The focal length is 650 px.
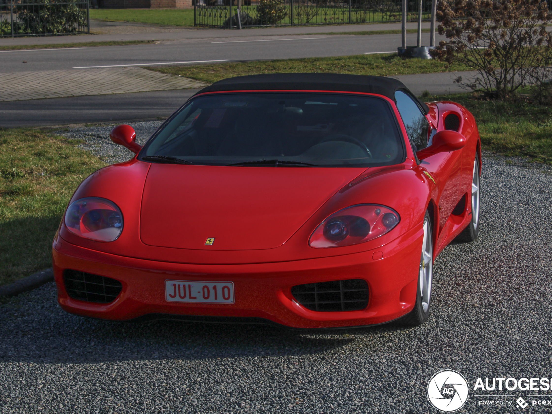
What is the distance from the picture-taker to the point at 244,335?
3519mm

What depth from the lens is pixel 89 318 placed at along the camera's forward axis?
147 inches

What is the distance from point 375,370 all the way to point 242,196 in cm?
113

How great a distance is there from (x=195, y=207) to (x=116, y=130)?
135 centimetres

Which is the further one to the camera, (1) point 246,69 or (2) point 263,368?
(1) point 246,69

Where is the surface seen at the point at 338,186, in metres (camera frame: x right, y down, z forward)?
(0.34, -0.11, 3.54)

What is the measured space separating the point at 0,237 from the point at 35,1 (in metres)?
22.0

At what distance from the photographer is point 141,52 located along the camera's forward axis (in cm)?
1926

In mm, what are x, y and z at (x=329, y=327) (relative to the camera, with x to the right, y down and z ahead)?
(262, 591, 3171)

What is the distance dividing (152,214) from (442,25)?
29.1ft

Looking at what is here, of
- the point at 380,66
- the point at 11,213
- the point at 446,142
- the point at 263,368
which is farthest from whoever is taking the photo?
the point at 380,66

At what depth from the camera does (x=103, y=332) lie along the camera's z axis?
3.57 metres

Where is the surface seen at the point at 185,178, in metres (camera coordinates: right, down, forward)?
(-0.52, -0.17, 3.73)

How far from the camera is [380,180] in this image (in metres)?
3.52

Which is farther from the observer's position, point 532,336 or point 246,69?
point 246,69

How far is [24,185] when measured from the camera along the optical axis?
6.42m

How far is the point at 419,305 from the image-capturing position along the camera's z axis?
11.3 feet

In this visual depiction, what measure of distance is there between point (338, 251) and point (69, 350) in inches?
58.7

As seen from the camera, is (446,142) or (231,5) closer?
(446,142)

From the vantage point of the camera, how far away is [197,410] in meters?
2.79

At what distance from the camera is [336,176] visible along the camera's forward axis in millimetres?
3654

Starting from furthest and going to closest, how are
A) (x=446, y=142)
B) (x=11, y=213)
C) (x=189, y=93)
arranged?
(x=189, y=93) > (x=11, y=213) > (x=446, y=142)

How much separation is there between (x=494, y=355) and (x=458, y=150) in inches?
75.7
